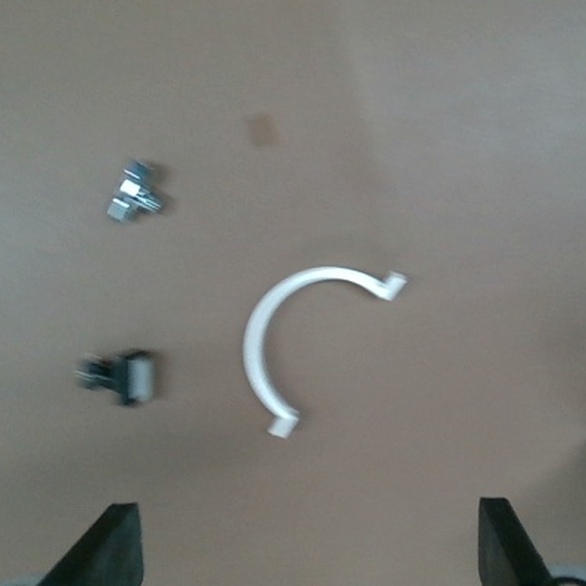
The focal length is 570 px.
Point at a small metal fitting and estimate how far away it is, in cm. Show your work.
Location: (133, 198)
Edges: (129, 222), (151, 169)
Size in the image = sqrt((151 - 129)**2 + (222 - 169)**2) = 57 px
Real size ~ 5.5 cm
Depth = focal length * real size / size in the image = 570 * 5.5 / 57 = 55.0 cm
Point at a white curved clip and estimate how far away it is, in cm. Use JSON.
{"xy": [389, 289], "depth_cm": 54.2}
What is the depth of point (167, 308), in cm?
56.0
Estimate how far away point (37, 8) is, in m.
0.52
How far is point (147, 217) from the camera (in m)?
0.55
